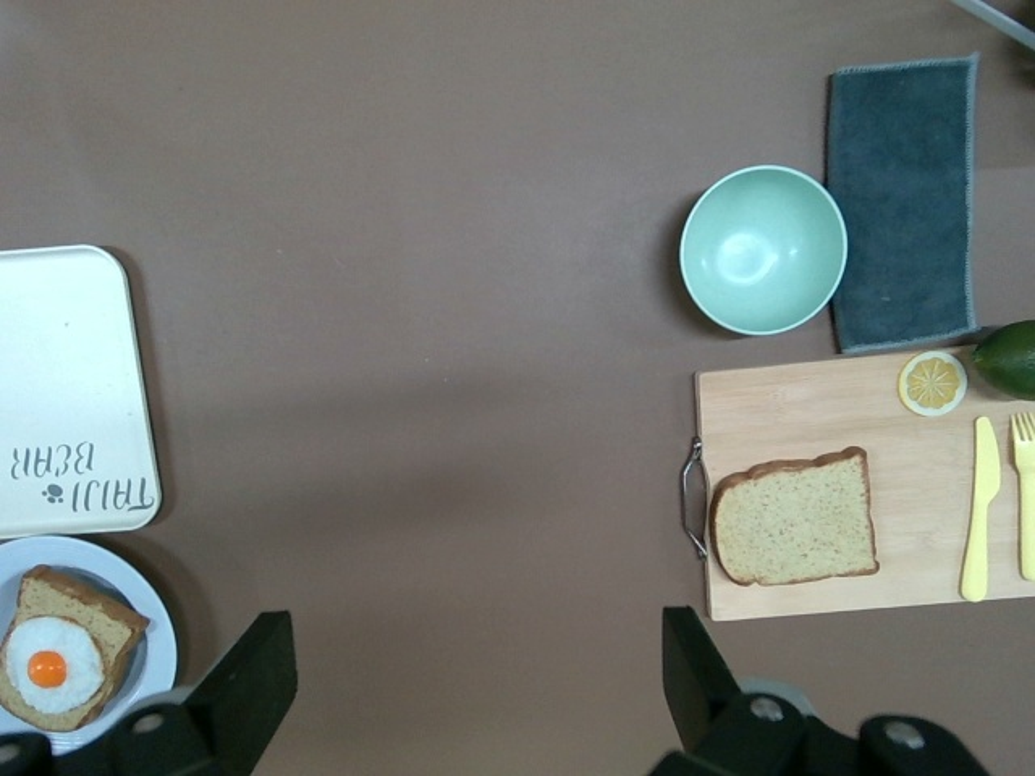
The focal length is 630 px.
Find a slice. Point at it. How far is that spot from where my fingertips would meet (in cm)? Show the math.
Where the fingertips would meet: at (479, 618), depth ~ 16.4 cm
Slice: at (793, 521), depth ~ 55.5 cm
Ahead = object depth - fingertip depth = 55.5 - 16.4 = 39.1 cm
Right of the fingertips ~ 25.3 cm
Down from the fingertips ~ 5.7 cm
Straight-line distance = sqrt(ahead**2 + right**2 + down**2) = sqrt(39.1**2 + 25.3**2 + 5.7**2) = 46.9 cm
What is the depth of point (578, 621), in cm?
59.6
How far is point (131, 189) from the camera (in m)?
0.554
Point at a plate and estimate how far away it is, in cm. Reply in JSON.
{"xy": [81, 558], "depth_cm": 56.9}
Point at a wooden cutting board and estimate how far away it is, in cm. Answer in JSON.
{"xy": [796, 411], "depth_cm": 55.8}
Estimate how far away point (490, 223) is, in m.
0.551
